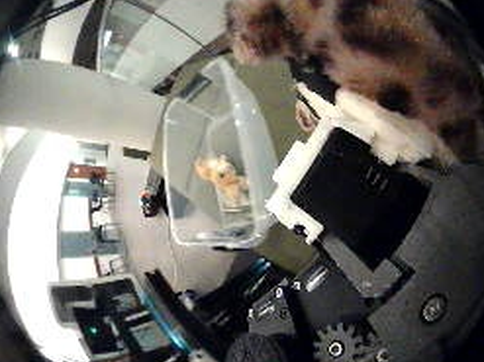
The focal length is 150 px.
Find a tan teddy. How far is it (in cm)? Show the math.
Location: (216, 171)
Endpoints: (207, 159), (245, 205)
Span in pixels = sqrt((245 - 207)**2 + (205 - 159)**2) = 60 px
Actual span ~ 18.8 cm
Distance = focal length * actual span / span in pixels = 150 * 18.8 / 60 = 47.0 cm
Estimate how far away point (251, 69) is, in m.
0.495
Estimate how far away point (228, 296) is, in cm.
29.6
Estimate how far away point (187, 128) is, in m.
0.528
